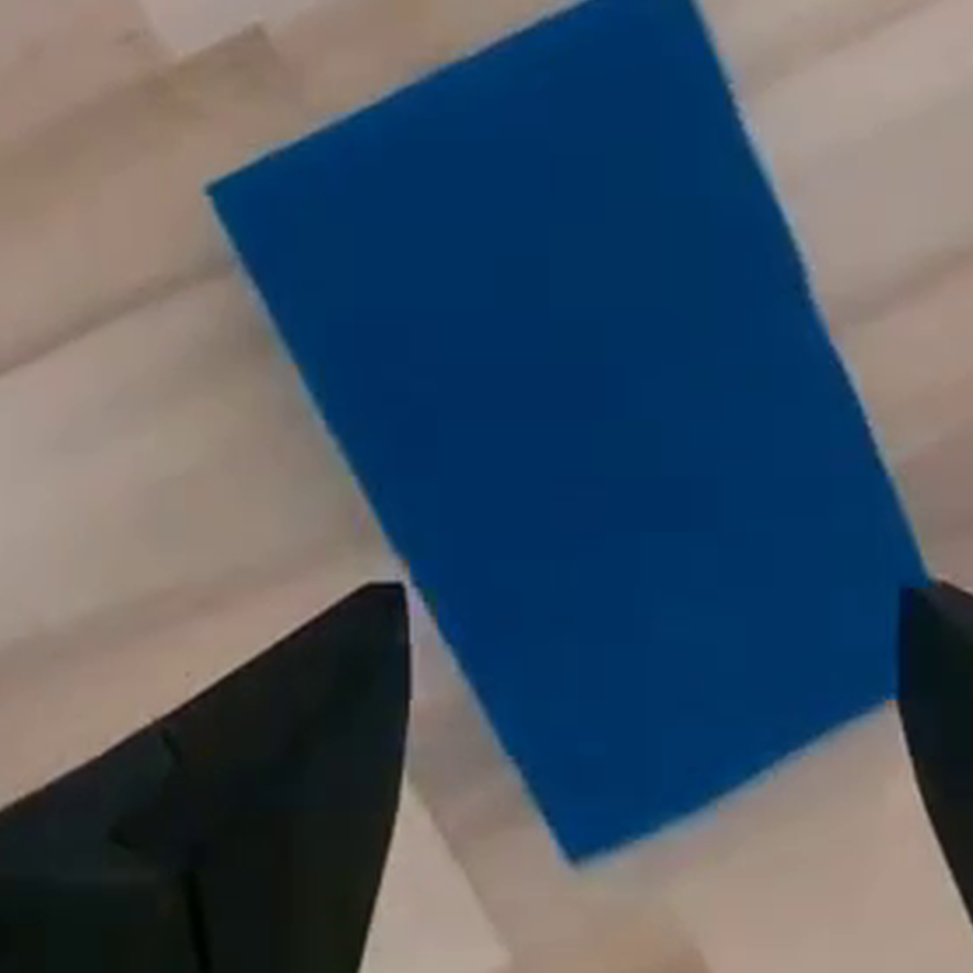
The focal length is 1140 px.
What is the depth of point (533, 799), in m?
0.17
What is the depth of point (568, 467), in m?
0.15
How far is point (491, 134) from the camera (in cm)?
13.7
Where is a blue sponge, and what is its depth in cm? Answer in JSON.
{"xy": [523, 257], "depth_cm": 14.1}
